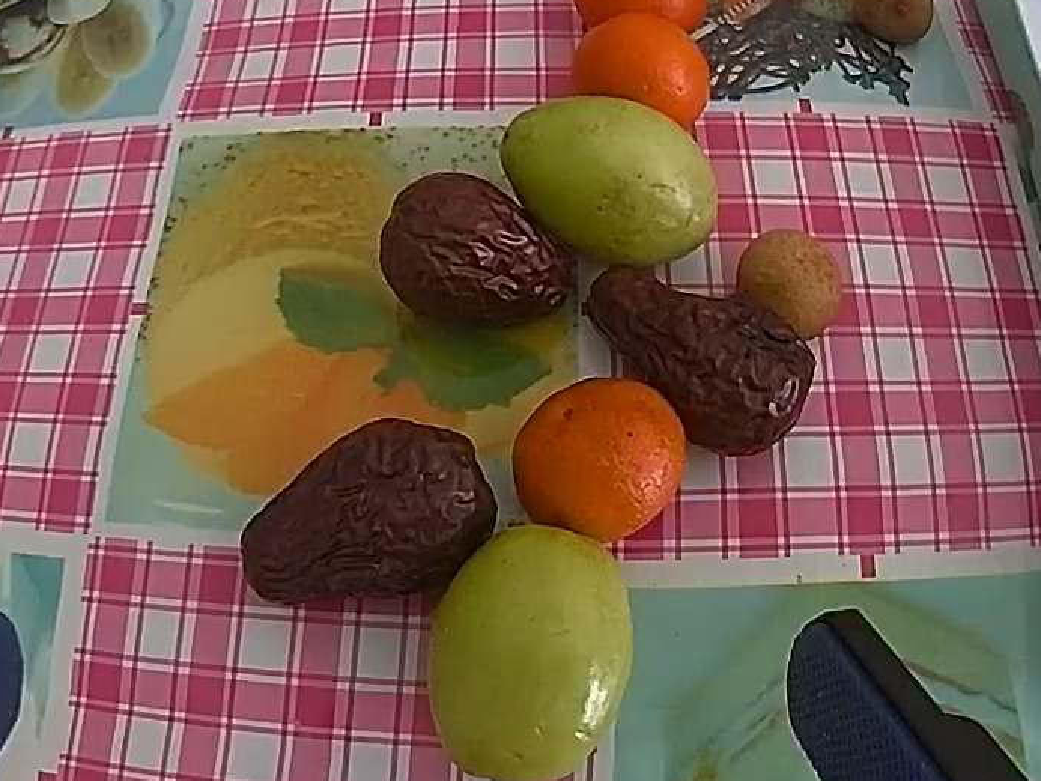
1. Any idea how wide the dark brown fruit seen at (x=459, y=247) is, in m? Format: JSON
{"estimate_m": 0.041}
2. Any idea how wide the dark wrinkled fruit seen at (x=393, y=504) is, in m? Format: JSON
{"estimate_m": 0.034}
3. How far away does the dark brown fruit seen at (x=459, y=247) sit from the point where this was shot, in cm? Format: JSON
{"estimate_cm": 20.4}
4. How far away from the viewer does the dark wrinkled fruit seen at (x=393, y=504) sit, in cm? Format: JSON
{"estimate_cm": 17.9}
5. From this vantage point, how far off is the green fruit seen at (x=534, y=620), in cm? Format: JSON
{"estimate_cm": 16.1}
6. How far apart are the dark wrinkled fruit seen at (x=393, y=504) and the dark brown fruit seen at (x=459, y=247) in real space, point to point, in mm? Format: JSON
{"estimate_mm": 60}
